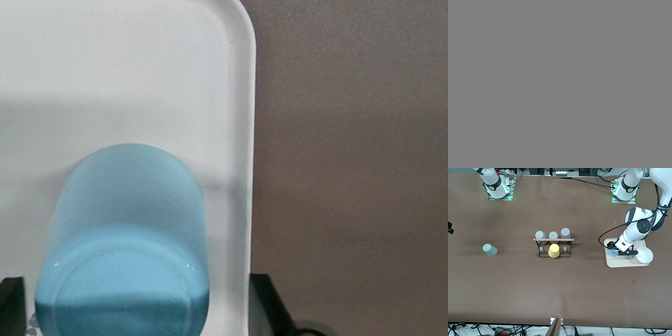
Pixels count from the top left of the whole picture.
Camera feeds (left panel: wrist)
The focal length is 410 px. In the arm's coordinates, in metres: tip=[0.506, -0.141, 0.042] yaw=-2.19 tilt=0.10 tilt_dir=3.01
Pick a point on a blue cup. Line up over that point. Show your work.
Blue cup: pixel (124, 286)
Spot straight below the gripper: (138, 286)
Gap right in the image: about -0.003 m
Gap up in the image: about 0.023 m
Image right, in the arm's axes = (cos(yaw), sin(yaw)) = (cos(-2.19), sin(-2.19)) = (-0.580, -0.814)
Image up, in the arm's axes = (-sin(yaw), cos(yaw)) = (0.814, -0.580)
Move = gap right * image right + gap up * image up = -0.003 * (-0.580, -0.814) + 0.023 * (0.814, -0.580) = (0.020, -0.011) m
Goal = tip + move = (0.506, -0.141) + (0.020, -0.011) = (0.526, -0.152) m
Distance to move = sqrt(0.020^2 + (-0.011)^2) = 0.023 m
Lined up already (within 0.02 m)? 0.023 >= 0.02, so no
